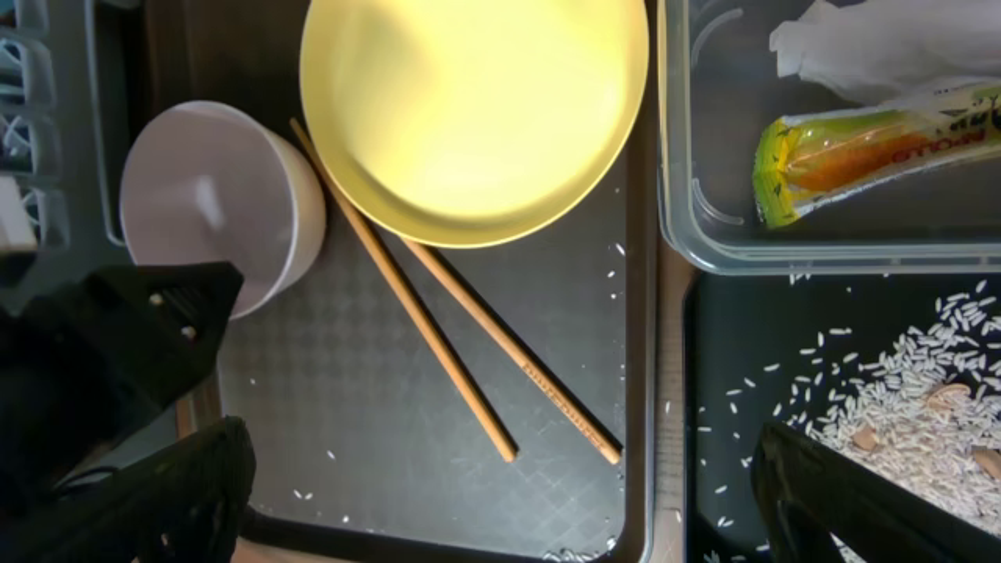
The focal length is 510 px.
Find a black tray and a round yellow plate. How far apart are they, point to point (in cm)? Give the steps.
Black tray: at (557, 501), depth ≈ 29.4 cm
Round yellow plate: at (471, 94), depth ≈ 27.6 cm
Difference across the image ≈ 23.5 cm
Depth difference = 29.4 − 27.6 = 1.8 cm
Straight-line distance = √(difference across the image² + depth difference²) = √(23.5² + 1.8²) = 23.6 cm
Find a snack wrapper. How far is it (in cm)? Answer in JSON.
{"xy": [832, 154], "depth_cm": 21.8}
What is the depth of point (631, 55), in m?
0.24
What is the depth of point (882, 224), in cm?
23.3
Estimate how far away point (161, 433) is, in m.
0.35
